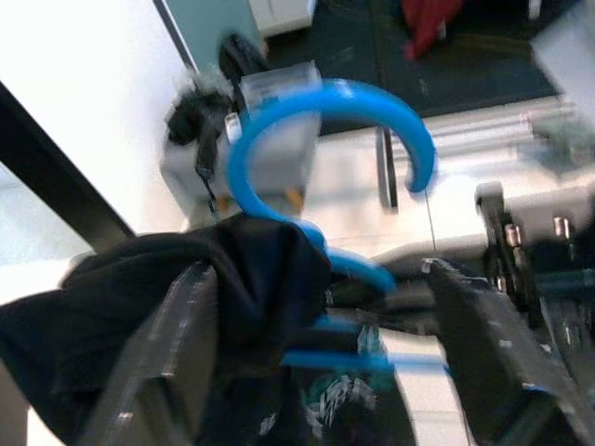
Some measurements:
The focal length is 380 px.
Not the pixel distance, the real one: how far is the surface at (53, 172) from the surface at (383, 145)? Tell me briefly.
Looks like 113.2 centimeters.
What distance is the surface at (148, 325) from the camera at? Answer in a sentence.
It's 7.7 centimeters away.
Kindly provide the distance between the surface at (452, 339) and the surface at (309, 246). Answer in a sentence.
I'd say 4.7 centimeters.
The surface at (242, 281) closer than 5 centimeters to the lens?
no
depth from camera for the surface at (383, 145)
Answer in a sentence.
It's about 151.9 centimeters away.
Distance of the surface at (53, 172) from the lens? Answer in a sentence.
I'd estimate 92.7 centimeters.
